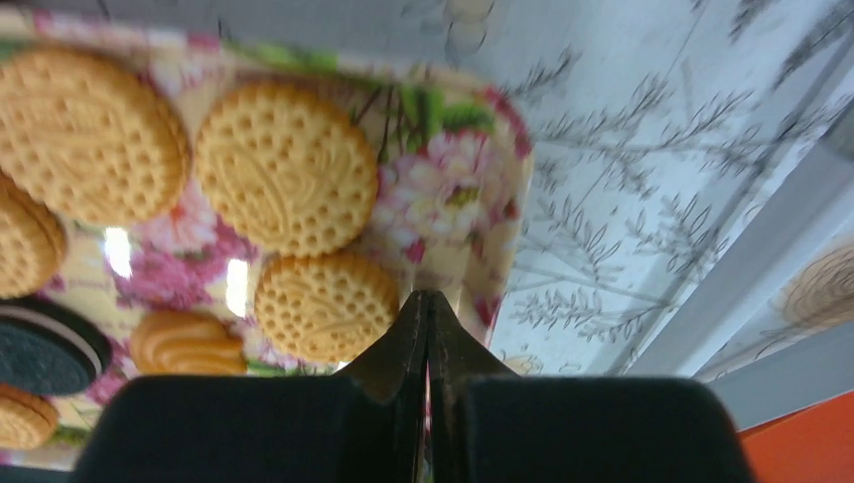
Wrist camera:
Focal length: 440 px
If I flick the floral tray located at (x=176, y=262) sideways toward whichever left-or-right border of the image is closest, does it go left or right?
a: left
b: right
a

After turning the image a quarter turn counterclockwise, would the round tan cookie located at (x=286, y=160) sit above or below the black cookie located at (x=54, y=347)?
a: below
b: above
b

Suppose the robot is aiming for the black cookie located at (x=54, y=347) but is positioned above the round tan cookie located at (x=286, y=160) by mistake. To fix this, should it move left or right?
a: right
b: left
b

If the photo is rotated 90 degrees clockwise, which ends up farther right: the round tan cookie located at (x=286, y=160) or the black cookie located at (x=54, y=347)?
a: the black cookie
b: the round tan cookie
b

